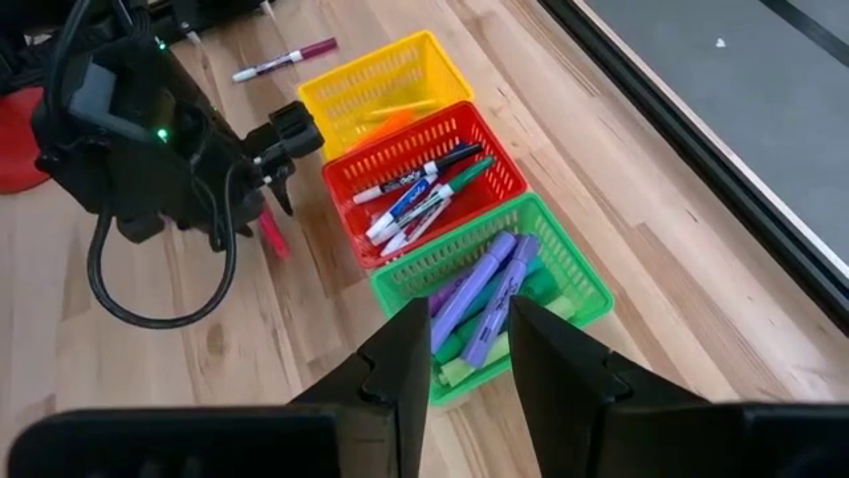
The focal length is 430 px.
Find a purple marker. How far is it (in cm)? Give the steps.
Position in the image: (479, 345)
Edges: (470, 365), (533, 235)
Size in the image = √((533 − 470)² + (365 − 235)²) = 144 px
Physical size ≈ 11.8 cm
Distance from the camera = focal length × physical size ÷ size in the image = 430 × 11.8 ÷ 144 = 35.2 cm
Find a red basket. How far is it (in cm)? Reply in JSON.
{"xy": [426, 140], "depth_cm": 41.3}
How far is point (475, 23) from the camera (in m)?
0.527
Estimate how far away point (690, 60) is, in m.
1.529
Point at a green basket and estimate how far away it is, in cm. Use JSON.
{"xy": [407, 279], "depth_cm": 36.1}
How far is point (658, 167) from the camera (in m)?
0.409
